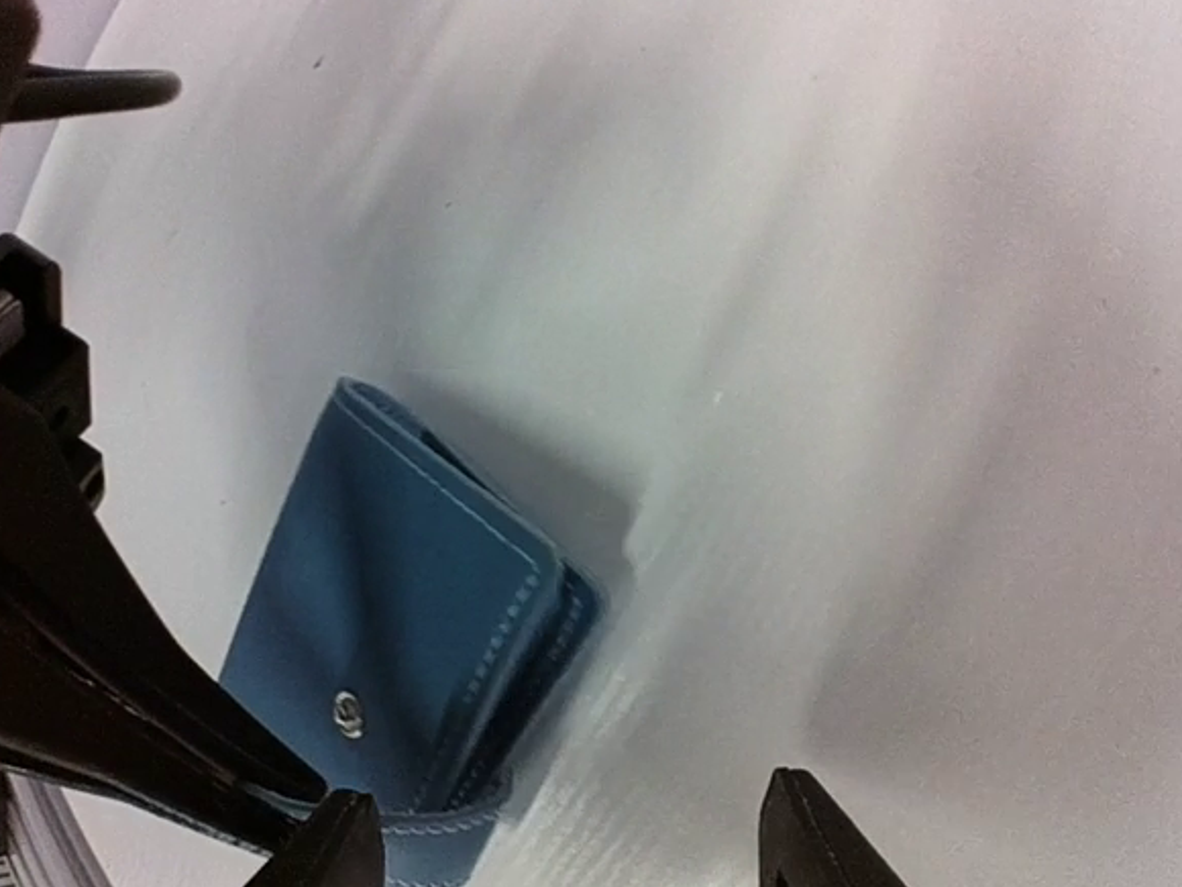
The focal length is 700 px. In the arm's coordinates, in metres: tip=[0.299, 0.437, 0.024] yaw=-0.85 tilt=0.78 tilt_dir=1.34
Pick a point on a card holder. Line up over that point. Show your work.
Card holder: at (416, 618)
Spot straight below the gripper: (630, 777)
Offset right in the image ~ -0.031 m
Offset up in the image ~ 0.030 m
Image right, in the arm's axes = (cos(yaw), sin(yaw)) = (cos(-0.85), sin(-0.85)) = (0.660, -0.751)
Image up, in the arm's axes = (-sin(yaw), cos(yaw)) = (0.751, 0.660)
Move = offset right * image right + offset up * image up = -0.031 * (0.660, -0.751) + 0.030 * (0.751, 0.660) = (0.002, 0.043) m
New position = tip + move = (0.299, 0.437) + (0.002, 0.043) = (0.301, 0.480) m
Length of the move = sqrt(0.002**2 + 0.043**2) = 0.043 m
Lined up to begin with (within 0.02 m)? 0.043 >= 0.02, so no
